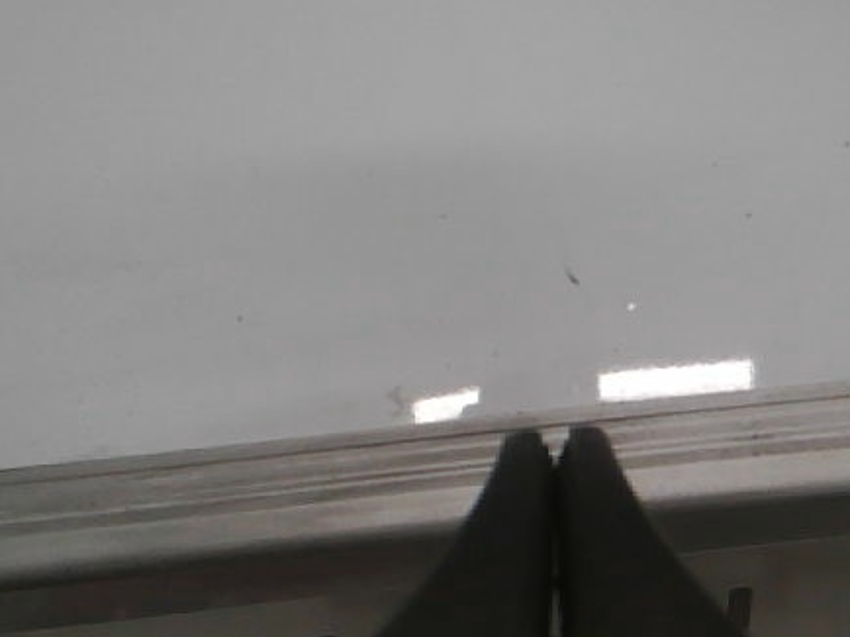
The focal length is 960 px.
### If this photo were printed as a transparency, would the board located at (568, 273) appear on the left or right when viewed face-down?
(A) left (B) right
A

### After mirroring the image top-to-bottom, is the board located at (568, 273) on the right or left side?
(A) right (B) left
A

